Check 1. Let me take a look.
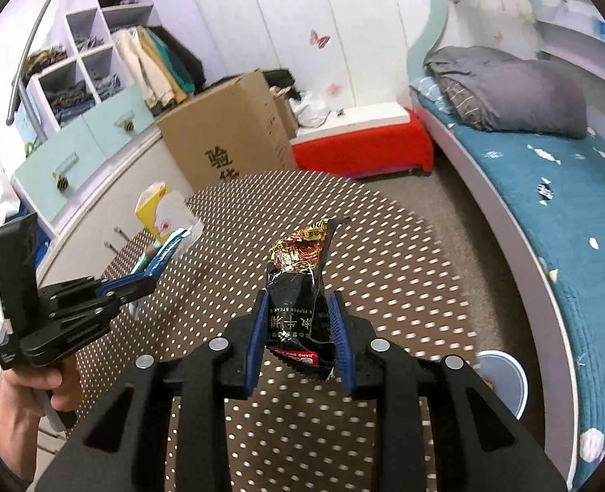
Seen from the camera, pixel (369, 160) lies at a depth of 129.4 cm.
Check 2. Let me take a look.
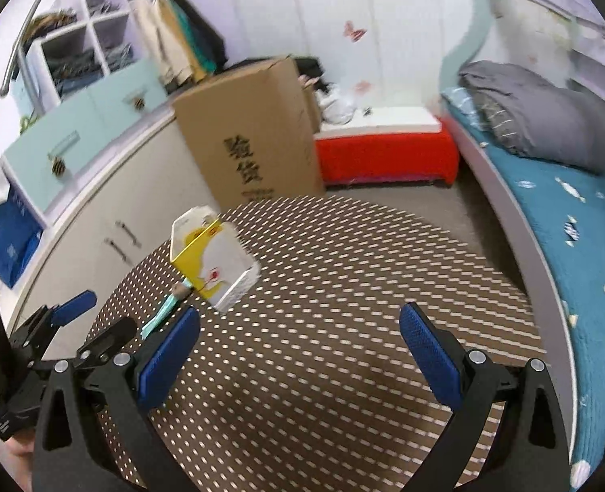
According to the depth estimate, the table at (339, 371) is 18.3 cm from the camera.
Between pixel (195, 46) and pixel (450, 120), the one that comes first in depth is pixel (195, 46).
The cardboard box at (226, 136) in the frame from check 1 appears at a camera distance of 90.8 cm.
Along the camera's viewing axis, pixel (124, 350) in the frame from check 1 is 22.6 cm out.
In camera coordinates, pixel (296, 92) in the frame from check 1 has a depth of 123.9 cm.
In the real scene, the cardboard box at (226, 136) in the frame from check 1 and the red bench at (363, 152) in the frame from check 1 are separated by 73.4 cm, point to point.
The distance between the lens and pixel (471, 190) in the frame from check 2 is 120.2 cm.
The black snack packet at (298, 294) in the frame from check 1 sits 10.8 cm from the camera.
